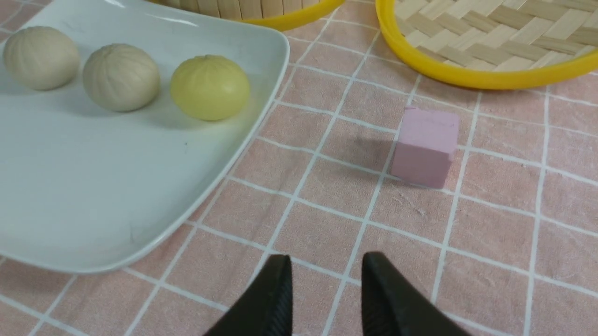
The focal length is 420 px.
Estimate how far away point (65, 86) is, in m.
0.34
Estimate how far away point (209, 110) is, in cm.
29.1
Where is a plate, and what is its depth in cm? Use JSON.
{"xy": [110, 174], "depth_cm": 28.5}
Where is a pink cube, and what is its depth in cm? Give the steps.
Location: (426, 145)
Edge pixels: (418, 184), (434, 111)
Span in pixels = √((434 − 418)² + (184 − 111)²) = 75 px
Actual span ≈ 4.8 cm
Distance = focal length × actual span / span in pixels = 420 × 4.8 / 75 = 26.9 cm
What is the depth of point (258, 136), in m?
0.31
